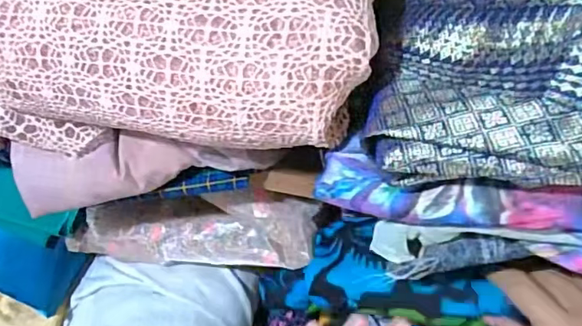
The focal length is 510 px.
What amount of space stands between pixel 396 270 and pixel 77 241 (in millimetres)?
310

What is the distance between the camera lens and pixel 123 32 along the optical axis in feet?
0.931

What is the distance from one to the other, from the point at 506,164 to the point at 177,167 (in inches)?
8.39

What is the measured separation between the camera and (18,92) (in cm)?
31.7

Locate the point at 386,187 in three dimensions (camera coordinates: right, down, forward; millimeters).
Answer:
(52, 13, 300)

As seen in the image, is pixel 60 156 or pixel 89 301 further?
pixel 89 301

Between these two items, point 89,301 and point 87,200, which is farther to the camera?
point 89,301

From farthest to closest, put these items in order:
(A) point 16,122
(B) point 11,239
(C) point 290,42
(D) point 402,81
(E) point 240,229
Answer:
(B) point 11,239
(E) point 240,229
(A) point 16,122
(D) point 402,81
(C) point 290,42

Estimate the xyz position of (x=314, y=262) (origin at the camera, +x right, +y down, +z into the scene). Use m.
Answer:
(0.016, 0.075, 0.406)

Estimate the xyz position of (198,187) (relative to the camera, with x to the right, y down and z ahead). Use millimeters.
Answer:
(-70, 18, 382)

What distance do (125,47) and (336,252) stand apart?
0.747 ft

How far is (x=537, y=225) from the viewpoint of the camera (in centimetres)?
28.8

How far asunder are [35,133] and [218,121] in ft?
0.500

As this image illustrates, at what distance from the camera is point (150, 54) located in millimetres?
283

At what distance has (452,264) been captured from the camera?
32.9 centimetres

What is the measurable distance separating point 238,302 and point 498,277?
218 millimetres

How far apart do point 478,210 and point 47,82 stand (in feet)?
0.860

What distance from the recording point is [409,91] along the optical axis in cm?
28.9

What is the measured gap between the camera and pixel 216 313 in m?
0.456

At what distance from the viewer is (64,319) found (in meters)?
0.513

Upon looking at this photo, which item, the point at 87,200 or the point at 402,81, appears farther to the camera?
the point at 87,200

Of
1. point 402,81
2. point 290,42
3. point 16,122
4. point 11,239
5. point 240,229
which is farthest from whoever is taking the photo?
point 11,239

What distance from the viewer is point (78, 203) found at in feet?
1.228
